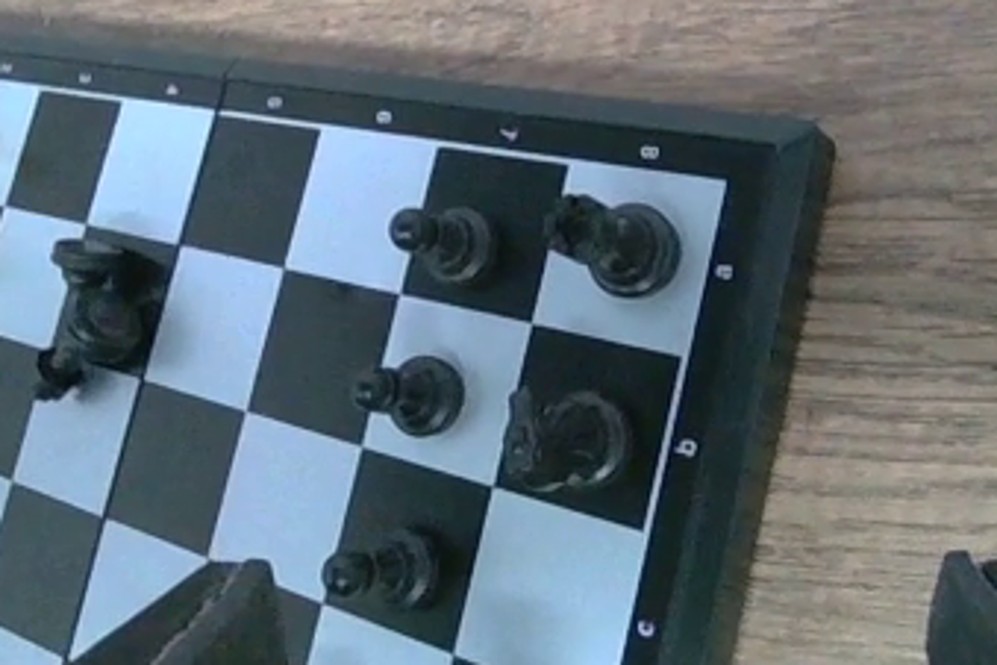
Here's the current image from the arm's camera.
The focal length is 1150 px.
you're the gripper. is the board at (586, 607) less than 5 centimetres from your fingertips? No.
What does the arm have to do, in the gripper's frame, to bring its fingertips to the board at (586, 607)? Left: 0.2 centimetres, then down: 7.8 centimetres, then forward: 8.4 centimetres.
